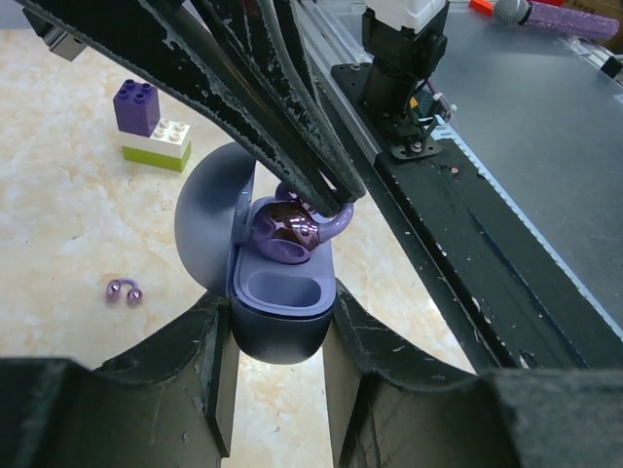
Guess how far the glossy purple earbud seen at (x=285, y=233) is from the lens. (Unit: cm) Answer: 10.6 centimeters
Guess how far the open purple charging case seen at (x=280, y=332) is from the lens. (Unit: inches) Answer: 4.0 inches
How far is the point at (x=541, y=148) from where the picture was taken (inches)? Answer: 23.0 inches
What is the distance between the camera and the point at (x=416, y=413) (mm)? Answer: 49 millimeters
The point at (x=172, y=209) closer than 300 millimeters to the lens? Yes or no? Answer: No
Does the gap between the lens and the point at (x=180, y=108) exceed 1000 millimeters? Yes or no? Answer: No
